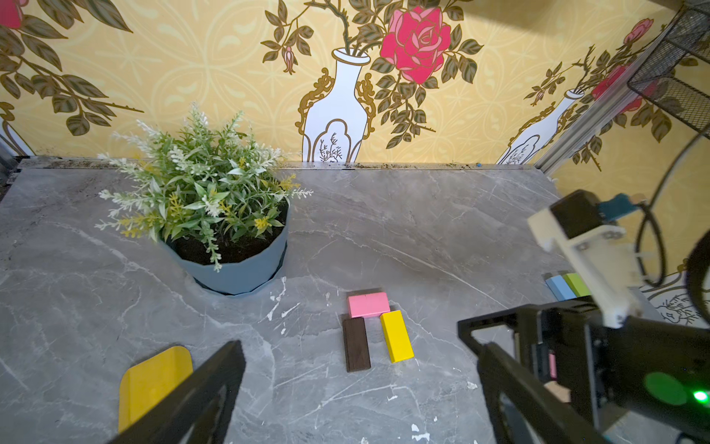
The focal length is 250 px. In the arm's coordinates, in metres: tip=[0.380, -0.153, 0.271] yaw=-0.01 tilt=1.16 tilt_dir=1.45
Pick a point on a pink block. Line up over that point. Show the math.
Pink block: pixel (368, 306)
Spot straight below the gripper: (304, 404)
Offset right in the image ~ 0.078 m
Offset up in the image ~ 0.110 m
Image right, in the arm's axes = (cos(yaw), sin(yaw)) = (cos(-0.01), sin(-0.01)) = (1.000, -0.010)
Image up, in the arm's axes = (-sin(yaw), cos(yaw)) = (0.010, 1.000)
Move = offset right * image right + offset up * image up = 0.078 * (1.000, -0.010) + 0.110 * (0.010, 1.000) = (0.079, 0.109) m
New position = tip + move = (0.380, -0.153) + (0.079, 0.109) = (0.459, -0.044) m
Distance to move = sqrt(0.079**2 + 0.109**2) = 0.135 m
Lined up already (within 0.02 m)? 0.135 >= 0.02, so no
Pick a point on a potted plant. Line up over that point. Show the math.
Potted plant: pixel (208, 199)
Spot straight below the gripper: (304, 404)
Offset right in the image ~ -0.107 m
Offset up in the image ~ 0.117 m
Image right, in the arm's axes = (cos(yaw), sin(yaw)) = (cos(-0.01), sin(-0.01)) = (1.000, -0.010)
Image up, in the arm's axes = (-sin(yaw), cos(yaw)) = (0.010, 1.000)
Move = offset right * image right + offset up * image up = -0.107 * (1.000, -0.010) + 0.117 * (0.010, 1.000) = (-0.106, 0.118) m
New position = tip + move = (0.380, -0.153) + (-0.106, 0.118) = (0.274, -0.035) m
Distance to move = sqrt((-0.106)**2 + 0.118**2) = 0.159 m
Lined up already (within 0.02 m)? 0.159 >= 0.02, so no
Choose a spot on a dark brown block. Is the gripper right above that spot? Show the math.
Dark brown block: pixel (353, 326)
Spot straight below the gripper: (304, 404)
Offset right in the image ~ 0.056 m
Offset up in the image ~ 0.083 m
Image right, in the arm's axes = (cos(yaw), sin(yaw)) = (cos(-0.01), sin(-0.01)) = (1.000, -0.010)
Image up, in the arm's axes = (-sin(yaw), cos(yaw)) = (0.010, 1.000)
Move = offset right * image right + offset up * image up = 0.056 * (1.000, -0.010) + 0.083 * (0.010, 1.000) = (0.057, 0.082) m
New position = tip + move = (0.380, -0.153) + (0.057, 0.082) = (0.437, -0.071) m
Distance to move = sqrt(0.057**2 + 0.082**2) = 0.100 m
Lined up (within 0.02 m)? 0.100 >= 0.02, so no
